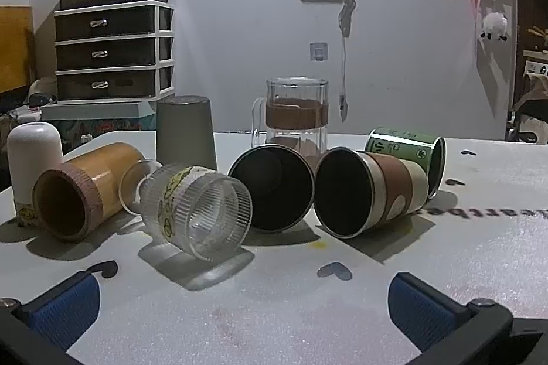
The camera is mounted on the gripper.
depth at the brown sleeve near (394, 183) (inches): 15.0
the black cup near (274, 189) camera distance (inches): 16.5
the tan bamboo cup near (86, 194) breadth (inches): 2.7
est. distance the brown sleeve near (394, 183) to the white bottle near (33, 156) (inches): 13.8
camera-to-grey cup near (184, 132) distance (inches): 18.5
